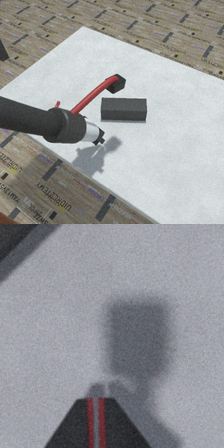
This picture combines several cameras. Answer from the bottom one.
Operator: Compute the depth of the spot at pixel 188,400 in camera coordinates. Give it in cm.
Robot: About 18.4 cm
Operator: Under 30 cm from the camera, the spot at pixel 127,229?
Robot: Yep
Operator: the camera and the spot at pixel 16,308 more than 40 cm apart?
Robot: Nope
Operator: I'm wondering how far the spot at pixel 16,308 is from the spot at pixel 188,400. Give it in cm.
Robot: About 10.7 cm
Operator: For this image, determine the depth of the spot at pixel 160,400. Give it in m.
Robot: About 0.183 m
